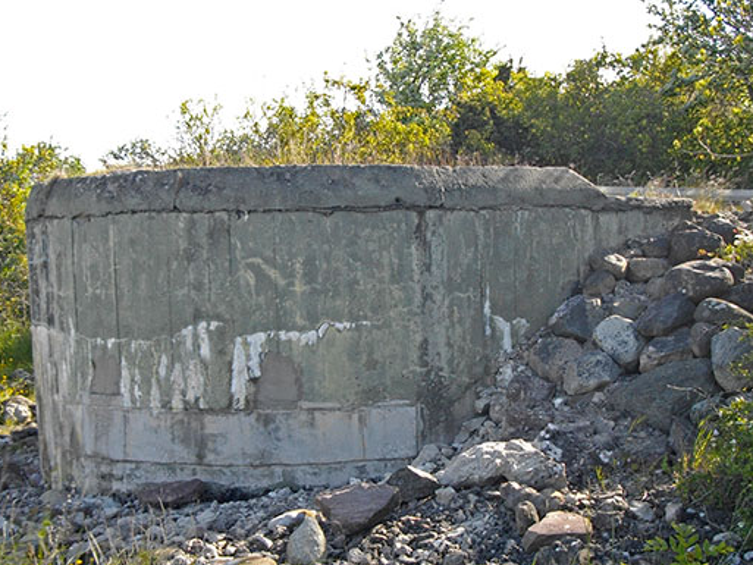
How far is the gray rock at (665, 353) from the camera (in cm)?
568.8
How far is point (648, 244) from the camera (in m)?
6.434
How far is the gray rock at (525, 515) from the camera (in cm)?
463.7
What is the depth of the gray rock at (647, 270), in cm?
628.5
